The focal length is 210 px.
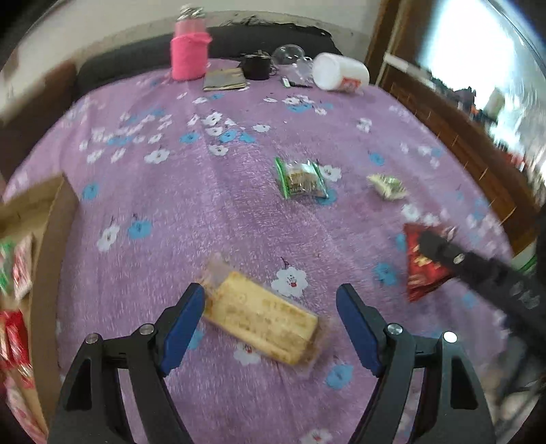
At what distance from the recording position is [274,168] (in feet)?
0.64

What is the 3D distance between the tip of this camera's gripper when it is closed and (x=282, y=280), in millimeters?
13

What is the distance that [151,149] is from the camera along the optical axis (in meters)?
0.20

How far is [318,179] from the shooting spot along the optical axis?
7.36 inches

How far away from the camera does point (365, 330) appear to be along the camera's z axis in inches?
2.82

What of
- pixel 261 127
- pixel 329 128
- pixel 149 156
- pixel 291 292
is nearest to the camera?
pixel 291 292

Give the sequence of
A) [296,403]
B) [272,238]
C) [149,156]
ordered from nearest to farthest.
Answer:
[296,403]
[272,238]
[149,156]

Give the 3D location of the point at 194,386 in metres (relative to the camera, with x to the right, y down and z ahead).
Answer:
(-0.046, 0.094, 0.094)

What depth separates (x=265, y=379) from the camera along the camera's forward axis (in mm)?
103

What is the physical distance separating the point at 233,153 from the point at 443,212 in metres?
0.27

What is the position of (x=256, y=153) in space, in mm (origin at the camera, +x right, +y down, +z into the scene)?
(-15, -78, 205)

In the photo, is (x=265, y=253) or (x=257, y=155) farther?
(x=257, y=155)

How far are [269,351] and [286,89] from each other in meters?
0.41

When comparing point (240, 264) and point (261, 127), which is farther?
point (261, 127)

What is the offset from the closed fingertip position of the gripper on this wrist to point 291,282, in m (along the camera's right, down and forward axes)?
(0.014, 0.001, 0.010)

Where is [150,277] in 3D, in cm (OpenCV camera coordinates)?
(-8.4, 3.3, 12.7)

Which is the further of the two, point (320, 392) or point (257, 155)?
point (257, 155)

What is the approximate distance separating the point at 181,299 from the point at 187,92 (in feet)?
1.19

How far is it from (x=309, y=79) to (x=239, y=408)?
526 millimetres

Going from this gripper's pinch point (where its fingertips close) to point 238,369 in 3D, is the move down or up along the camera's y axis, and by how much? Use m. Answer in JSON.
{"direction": "down", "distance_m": 0.049}

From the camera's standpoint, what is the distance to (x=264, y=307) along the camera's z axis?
0.12m

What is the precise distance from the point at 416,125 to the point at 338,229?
39.6cm

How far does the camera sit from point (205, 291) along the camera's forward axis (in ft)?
0.41

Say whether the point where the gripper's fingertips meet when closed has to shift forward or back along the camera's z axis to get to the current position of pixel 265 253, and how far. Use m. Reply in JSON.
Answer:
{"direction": "forward", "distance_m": 0.019}

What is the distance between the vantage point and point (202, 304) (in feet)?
0.36

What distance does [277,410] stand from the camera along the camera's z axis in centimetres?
9.2

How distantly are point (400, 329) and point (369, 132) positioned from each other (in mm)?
305
